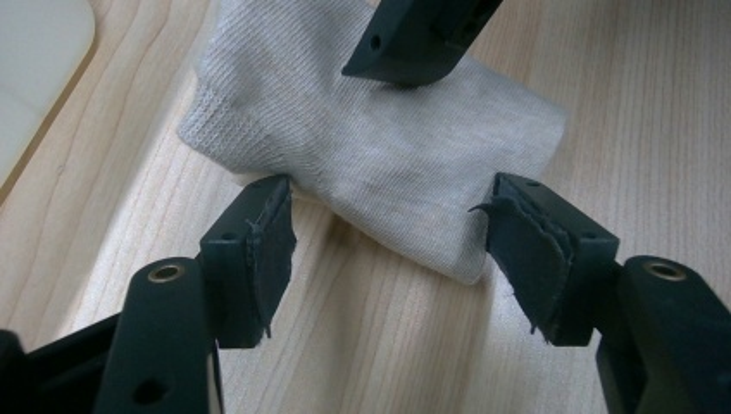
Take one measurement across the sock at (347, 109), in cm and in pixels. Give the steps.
Real span ≈ 6.9 cm
Endpoints: (211, 43), (492, 180)
Apparent span = √((492 - 211)² + (180 - 43)²) = 313 px
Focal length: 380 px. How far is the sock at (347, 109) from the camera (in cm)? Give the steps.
Depth = focal length · real span / apparent span = 380 · 6.9 / 313 = 8.4 cm
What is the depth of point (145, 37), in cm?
15.0
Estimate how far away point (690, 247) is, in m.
0.113
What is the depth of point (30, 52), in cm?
12.4
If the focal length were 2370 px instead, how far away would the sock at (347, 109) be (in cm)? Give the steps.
Depth = focal length · real span / apparent span = 2370 · 6.9 / 313 = 52.2 cm
